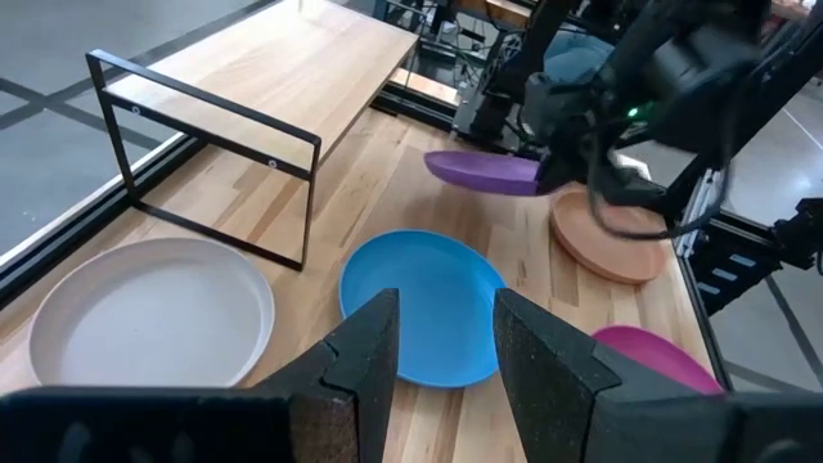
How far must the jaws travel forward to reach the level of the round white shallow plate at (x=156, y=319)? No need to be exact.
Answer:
Approx. 233 millimeters
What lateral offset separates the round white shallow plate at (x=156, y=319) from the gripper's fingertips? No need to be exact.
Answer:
Left by 248 millimeters
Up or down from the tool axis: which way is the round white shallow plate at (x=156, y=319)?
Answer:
Down
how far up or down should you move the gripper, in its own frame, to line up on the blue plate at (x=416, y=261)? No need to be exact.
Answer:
Down by 147 millimeters
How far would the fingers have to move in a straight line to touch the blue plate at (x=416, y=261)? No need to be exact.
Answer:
Approx. 395 millimeters
